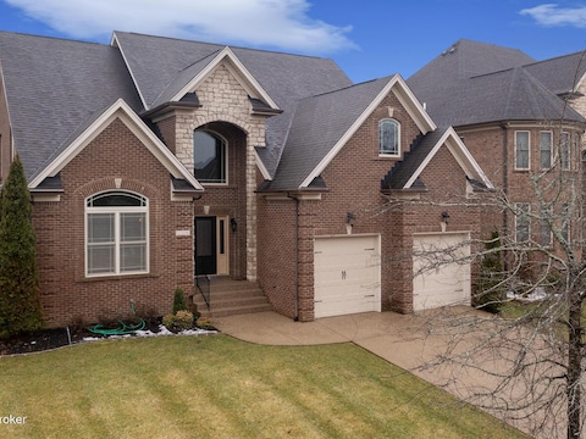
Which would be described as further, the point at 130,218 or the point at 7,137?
the point at 7,137

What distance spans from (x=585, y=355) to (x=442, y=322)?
1.77m

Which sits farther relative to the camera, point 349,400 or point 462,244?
point 349,400

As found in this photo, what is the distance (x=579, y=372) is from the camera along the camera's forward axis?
658cm

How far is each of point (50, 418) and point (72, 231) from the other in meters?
6.58

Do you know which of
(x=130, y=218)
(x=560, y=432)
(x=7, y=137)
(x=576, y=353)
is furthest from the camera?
(x=7, y=137)

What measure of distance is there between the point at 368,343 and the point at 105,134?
9048mm

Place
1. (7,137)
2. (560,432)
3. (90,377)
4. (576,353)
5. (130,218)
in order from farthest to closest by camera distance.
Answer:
(7,137), (130,218), (90,377), (560,432), (576,353)

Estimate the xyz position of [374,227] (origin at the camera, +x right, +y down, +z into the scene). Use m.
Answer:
(2.62, 0.26, 17.97)

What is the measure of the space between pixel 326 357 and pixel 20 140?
10551 millimetres

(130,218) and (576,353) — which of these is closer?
(576,353)

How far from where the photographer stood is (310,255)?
16.8 metres

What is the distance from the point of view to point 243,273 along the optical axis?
19681 mm

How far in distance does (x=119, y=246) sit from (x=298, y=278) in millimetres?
5273

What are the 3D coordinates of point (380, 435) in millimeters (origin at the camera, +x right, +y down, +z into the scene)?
(1448, 3593, 9232)

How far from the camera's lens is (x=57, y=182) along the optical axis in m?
14.7

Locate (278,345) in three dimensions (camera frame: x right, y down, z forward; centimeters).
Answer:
(-35, 320, 1412)

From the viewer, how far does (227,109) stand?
18515mm

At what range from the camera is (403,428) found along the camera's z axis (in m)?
9.49

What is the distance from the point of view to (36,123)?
1681 centimetres

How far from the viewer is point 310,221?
1674 cm

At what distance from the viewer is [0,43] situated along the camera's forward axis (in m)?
19.5

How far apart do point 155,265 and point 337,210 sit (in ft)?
18.8
